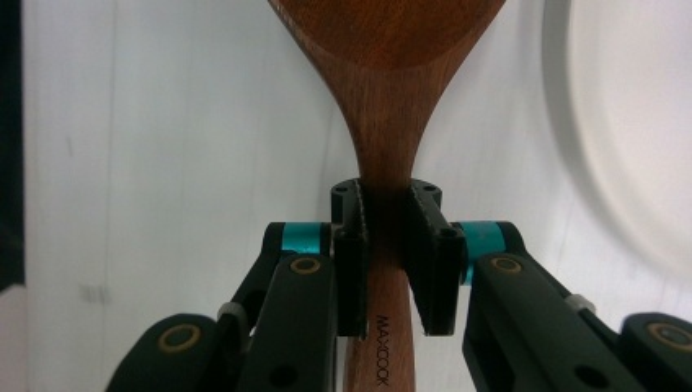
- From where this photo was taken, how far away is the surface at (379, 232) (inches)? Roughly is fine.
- 4 inches.
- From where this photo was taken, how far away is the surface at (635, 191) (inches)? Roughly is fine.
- 5 inches.
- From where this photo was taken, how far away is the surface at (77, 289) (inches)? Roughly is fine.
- 5 inches.
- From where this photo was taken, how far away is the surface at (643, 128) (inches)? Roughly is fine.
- 5 inches.
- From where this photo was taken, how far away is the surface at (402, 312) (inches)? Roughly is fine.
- 4 inches.
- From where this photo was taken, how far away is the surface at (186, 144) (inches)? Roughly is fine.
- 5 inches.
